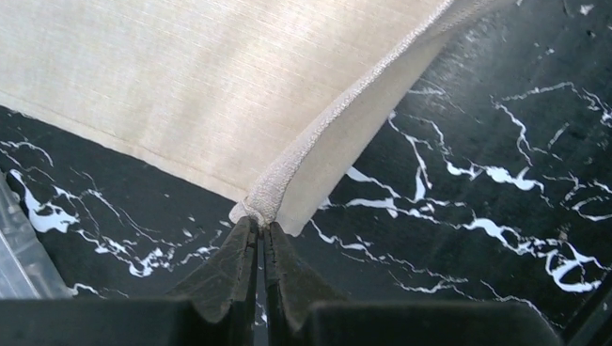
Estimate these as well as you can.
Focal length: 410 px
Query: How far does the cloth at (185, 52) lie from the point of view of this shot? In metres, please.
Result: about 0.244 metres
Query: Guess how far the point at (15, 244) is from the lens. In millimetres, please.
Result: about 252 millimetres
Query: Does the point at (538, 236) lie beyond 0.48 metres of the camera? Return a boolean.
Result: false
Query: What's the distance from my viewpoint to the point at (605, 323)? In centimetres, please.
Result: about 28.2 centimetres
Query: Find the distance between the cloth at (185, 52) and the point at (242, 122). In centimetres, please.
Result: about 5.5 centimetres
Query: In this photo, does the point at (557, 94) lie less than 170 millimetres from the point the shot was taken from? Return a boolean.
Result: false
